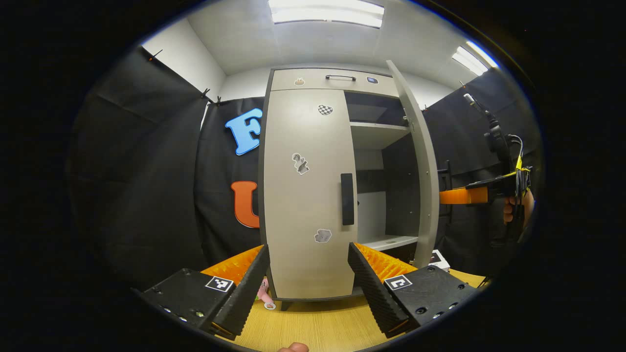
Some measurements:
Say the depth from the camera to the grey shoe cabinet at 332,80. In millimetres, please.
444 mm
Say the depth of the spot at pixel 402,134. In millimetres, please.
478 mm
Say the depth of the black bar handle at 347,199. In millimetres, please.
359 mm
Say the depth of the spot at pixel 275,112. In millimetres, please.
407 mm
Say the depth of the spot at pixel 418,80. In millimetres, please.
1356 mm
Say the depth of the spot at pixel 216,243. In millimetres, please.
679 mm
